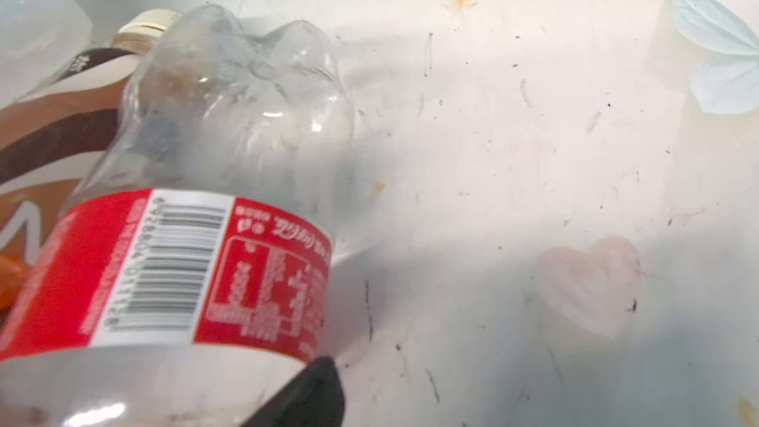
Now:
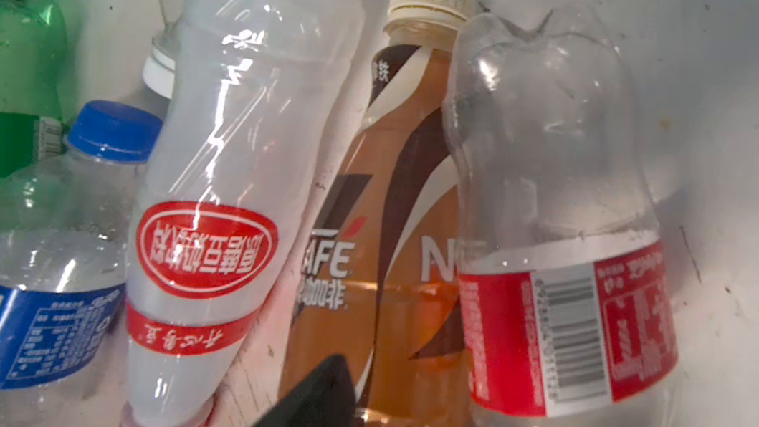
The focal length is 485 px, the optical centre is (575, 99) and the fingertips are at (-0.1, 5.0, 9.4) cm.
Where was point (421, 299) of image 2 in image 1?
out of view
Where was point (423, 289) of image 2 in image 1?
out of view
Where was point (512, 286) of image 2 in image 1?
[121, 205]
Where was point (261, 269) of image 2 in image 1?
out of view
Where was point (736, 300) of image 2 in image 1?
[404, 358]
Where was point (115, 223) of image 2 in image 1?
out of view
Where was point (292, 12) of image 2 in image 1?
out of view
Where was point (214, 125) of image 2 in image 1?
out of view
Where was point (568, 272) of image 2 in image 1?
[201, 198]
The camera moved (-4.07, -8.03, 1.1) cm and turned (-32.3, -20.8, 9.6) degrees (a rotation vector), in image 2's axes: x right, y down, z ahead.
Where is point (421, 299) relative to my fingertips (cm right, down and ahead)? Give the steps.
In image 1: out of view, so can't triangulate
Depth by eye ≈ 14.8 cm
Right of the camera ≈ -4.7 cm
Down from the camera ≈ 5.7 cm
From the fingertips = (right, down, depth) - fingertips = (-4.7, 5.7, 14.8) - (-0.1, 5.0, 9.4) = (-4.6, 0.7, 5.4) cm
Is that point where the fingertips would close? no
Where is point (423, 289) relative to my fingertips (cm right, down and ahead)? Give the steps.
In image 1: out of view, so can't triangulate
Depth by eye ≈ 14.8 cm
Right of the camera ≈ -4.7 cm
Down from the camera ≈ 5.4 cm
From the fingertips = (right, down, depth) - fingertips = (-4.7, 5.4, 14.8) - (-0.1, 5.0, 9.4) = (-4.6, 0.4, 5.4) cm
Is that point where the fingertips would close? no
